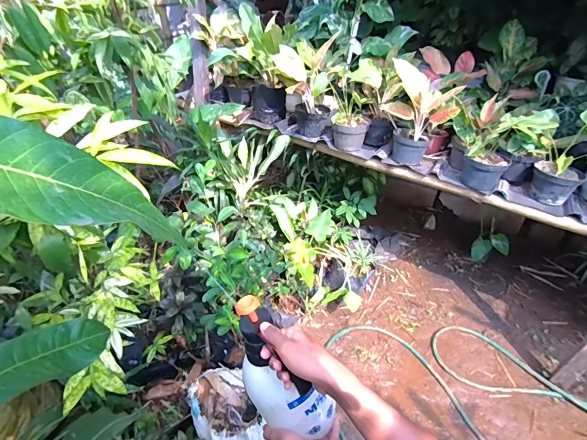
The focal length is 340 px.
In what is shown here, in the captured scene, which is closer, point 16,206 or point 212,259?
point 16,206

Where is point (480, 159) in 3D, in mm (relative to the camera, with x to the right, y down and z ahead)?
(782, -254, 1404)

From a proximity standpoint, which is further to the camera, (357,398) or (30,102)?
(30,102)

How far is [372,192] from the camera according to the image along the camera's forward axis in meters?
2.527

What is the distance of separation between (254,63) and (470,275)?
1891 mm

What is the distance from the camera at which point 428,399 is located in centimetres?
160.0

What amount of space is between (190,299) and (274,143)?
942 millimetres

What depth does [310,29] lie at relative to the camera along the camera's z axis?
191.7cm

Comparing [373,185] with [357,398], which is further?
[373,185]

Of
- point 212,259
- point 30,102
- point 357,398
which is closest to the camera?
point 357,398

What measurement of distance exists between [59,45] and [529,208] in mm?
1838

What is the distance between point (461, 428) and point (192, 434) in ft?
3.795

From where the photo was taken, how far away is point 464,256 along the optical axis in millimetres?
2413

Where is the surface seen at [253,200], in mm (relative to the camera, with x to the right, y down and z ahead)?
(-230, -114, 2016)

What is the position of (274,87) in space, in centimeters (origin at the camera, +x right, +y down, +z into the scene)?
(-10.2, -74.6, 194.6)

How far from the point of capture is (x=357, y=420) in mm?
428

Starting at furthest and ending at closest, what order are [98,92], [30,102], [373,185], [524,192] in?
[373,185] > [524,192] > [98,92] > [30,102]

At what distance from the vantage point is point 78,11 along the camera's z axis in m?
0.984

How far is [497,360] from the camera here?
5.803 ft

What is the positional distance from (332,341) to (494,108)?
1.367m

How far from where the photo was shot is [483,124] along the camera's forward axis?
1.473 metres

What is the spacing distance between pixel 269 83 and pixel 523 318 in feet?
6.609

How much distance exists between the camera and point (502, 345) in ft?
6.042
